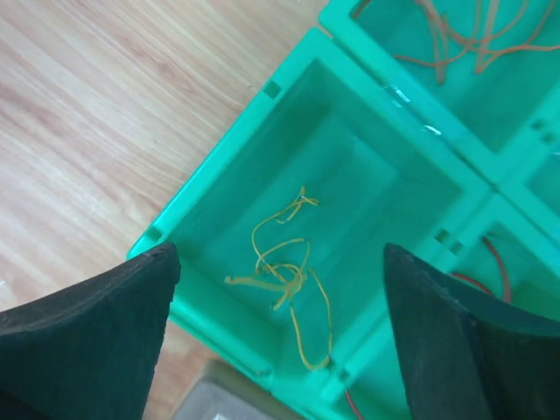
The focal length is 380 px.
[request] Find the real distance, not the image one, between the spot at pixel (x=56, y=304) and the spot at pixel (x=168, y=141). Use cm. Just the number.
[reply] 18.0
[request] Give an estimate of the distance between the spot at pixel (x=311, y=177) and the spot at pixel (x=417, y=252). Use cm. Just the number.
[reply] 9.4
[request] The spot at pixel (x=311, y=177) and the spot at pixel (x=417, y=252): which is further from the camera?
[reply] spot at pixel (x=311, y=177)
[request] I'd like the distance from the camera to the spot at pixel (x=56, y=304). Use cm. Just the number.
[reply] 8.7
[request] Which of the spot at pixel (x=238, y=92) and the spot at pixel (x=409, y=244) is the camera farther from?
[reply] spot at pixel (x=238, y=92)
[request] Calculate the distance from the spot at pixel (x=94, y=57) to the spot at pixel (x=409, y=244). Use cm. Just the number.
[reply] 22.6
